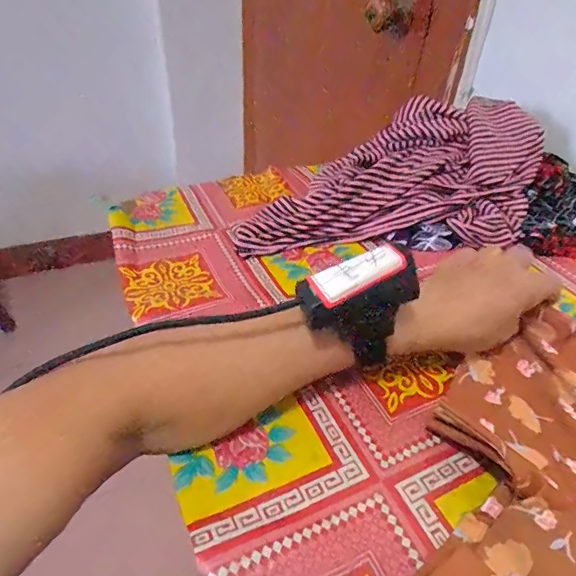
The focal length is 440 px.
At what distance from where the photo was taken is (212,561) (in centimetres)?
22.8

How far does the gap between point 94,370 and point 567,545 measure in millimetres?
266

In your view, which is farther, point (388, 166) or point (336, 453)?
point (388, 166)

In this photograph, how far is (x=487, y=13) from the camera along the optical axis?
23.64 inches

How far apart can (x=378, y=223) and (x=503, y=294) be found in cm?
17.7

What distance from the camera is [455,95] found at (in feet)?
2.182

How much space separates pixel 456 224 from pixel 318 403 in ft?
0.860

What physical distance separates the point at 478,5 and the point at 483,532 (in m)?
0.651

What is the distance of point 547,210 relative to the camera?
0.478 meters

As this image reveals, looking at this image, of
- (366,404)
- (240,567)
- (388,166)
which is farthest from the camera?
(388,166)

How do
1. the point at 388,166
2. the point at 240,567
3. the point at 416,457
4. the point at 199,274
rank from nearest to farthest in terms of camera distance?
1. the point at 240,567
2. the point at 416,457
3. the point at 199,274
4. the point at 388,166

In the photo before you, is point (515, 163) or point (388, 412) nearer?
point (388, 412)

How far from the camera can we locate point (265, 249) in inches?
17.60

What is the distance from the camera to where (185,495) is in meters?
0.258

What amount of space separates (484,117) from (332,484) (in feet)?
1.443

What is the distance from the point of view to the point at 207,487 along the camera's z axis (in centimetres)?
26.2

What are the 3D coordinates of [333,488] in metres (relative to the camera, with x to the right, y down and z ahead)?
(0.028, 0.122, 0.266)

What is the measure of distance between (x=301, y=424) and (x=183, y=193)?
351mm

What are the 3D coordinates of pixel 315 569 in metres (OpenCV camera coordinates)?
(0.014, 0.148, 0.229)

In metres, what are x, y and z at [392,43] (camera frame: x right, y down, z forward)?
(0.178, -0.416, 0.743)

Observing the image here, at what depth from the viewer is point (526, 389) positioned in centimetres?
31.9

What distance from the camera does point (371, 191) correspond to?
472 millimetres

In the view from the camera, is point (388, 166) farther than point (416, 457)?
Yes
